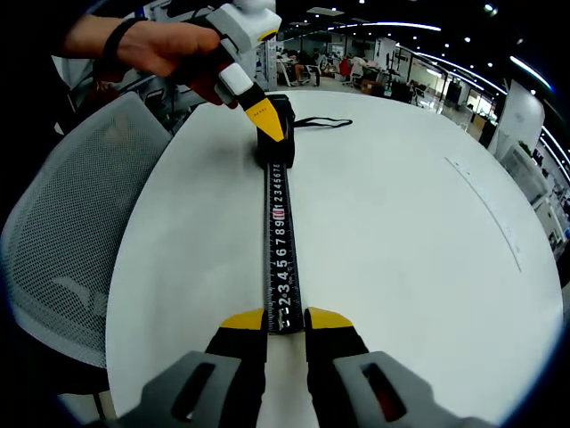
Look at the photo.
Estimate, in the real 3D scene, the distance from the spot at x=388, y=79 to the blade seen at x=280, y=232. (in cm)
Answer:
487.4 centimeters
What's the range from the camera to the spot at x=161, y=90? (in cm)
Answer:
Its depth is about 73.5 centimeters.
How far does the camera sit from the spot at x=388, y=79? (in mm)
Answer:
Estimated at 2962 millimeters.
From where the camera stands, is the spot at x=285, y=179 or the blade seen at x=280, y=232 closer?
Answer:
The nearer one is the blade seen at x=280, y=232.
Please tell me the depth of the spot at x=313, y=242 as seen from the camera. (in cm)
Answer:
Roughly 16.9 centimeters from the viewpoint.
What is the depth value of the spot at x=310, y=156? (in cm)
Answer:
About 25.8 centimeters.
